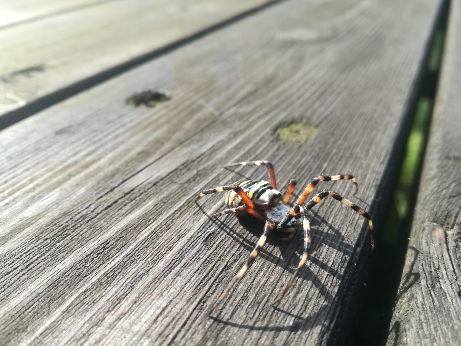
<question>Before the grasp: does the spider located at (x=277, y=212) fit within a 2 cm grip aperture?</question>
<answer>no</answer>
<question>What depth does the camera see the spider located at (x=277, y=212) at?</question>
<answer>Somewhere near 9.8 cm.</answer>
